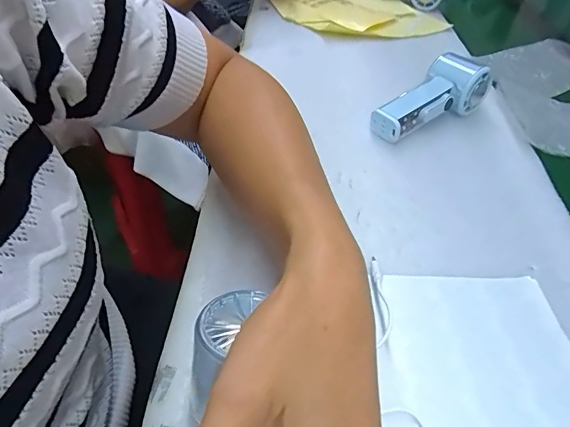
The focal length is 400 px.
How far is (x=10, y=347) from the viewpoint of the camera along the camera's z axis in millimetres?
180

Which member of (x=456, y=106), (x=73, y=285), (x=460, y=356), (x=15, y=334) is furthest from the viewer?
(x=456, y=106)

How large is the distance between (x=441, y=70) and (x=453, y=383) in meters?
0.377

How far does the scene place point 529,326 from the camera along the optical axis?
10.97 inches

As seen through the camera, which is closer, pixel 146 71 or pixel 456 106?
pixel 146 71

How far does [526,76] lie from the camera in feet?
1.767

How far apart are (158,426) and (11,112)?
0.590 ft

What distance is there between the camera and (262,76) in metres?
0.318

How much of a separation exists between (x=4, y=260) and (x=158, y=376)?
114mm

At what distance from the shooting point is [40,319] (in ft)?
0.632

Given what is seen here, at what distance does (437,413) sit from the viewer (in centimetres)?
23.6

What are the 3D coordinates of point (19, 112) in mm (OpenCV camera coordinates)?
(-125, -48, 194)

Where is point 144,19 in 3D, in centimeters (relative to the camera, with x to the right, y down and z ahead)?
(-8.7, -12.1, 25.4)

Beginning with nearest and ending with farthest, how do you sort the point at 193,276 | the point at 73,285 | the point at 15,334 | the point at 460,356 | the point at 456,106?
the point at 15,334 → the point at 73,285 → the point at 460,356 → the point at 193,276 → the point at 456,106

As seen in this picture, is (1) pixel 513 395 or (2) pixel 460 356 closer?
(1) pixel 513 395

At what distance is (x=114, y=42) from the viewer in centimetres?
23.6

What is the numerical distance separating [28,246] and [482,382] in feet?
0.880

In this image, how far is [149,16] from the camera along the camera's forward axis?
10.15 inches

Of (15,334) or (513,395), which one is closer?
(15,334)

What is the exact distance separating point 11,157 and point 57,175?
0.023 meters

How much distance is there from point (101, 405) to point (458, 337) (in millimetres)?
268

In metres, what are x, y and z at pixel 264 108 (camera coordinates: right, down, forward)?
(-0.015, -0.076, 0.291)

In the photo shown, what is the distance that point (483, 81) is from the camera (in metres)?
0.467
